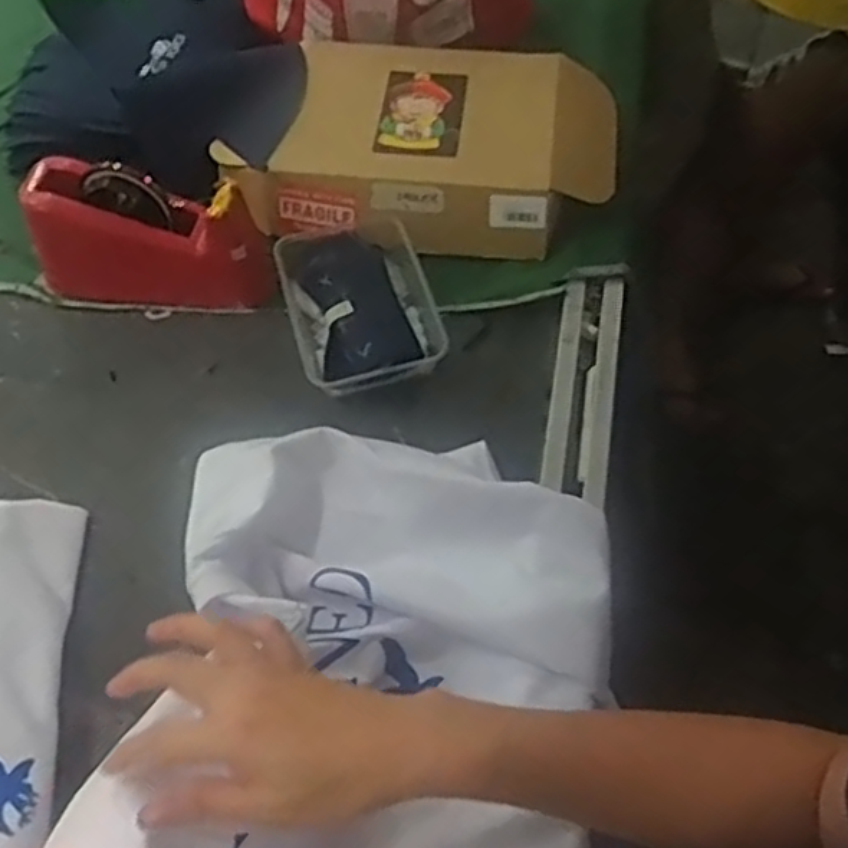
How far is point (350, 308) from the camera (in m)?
0.77
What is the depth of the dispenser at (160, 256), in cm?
78.9
